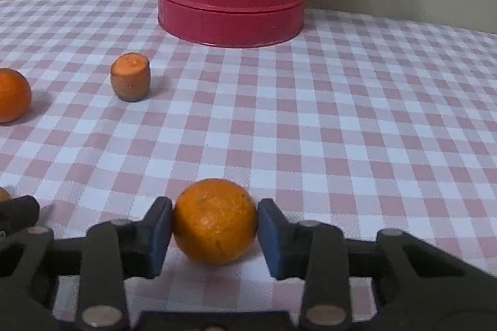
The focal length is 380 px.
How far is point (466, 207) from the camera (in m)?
0.19
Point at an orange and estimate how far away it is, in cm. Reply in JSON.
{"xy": [214, 213], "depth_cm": 13.4}
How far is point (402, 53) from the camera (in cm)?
34.8
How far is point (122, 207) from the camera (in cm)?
19.3
